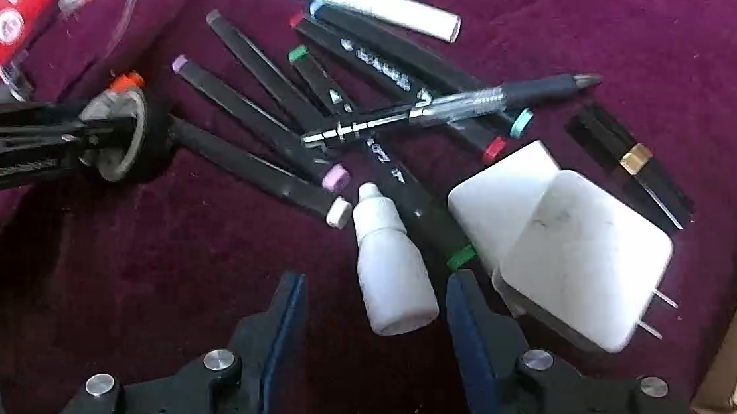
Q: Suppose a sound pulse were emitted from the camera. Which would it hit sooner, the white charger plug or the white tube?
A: the white charger plug
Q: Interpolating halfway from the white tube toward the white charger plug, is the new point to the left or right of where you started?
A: right
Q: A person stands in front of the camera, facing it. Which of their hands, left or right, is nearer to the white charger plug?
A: left
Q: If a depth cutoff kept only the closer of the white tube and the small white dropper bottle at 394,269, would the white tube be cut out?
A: yes
